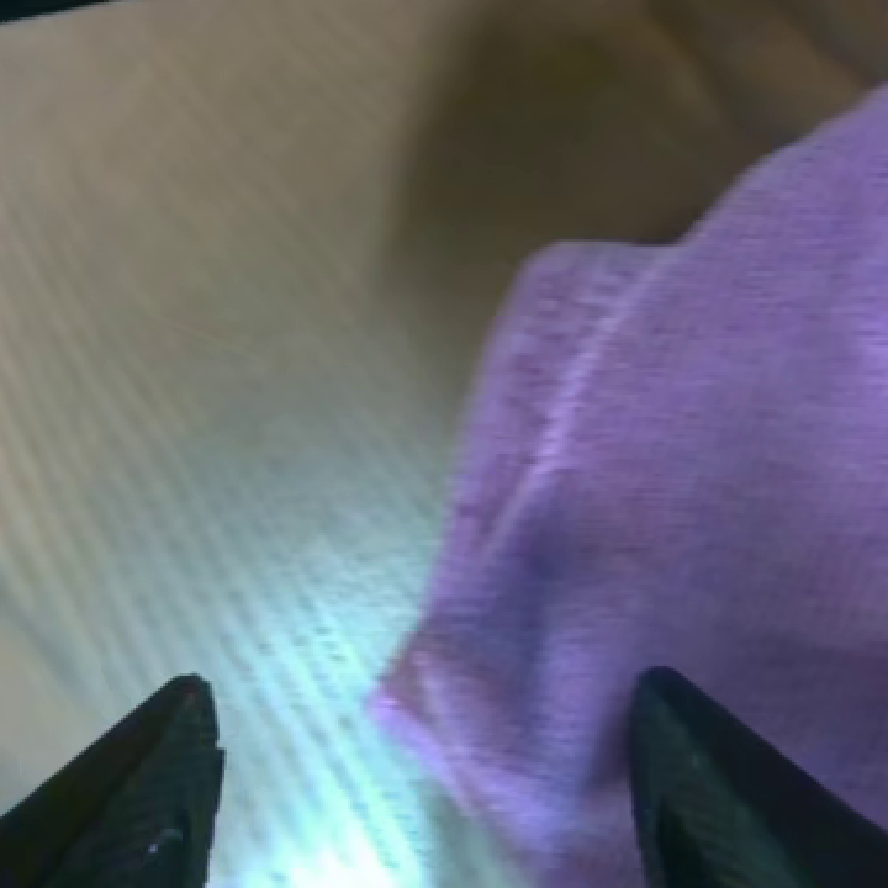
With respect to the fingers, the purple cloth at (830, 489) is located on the right.
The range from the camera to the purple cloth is 10 centimetres.
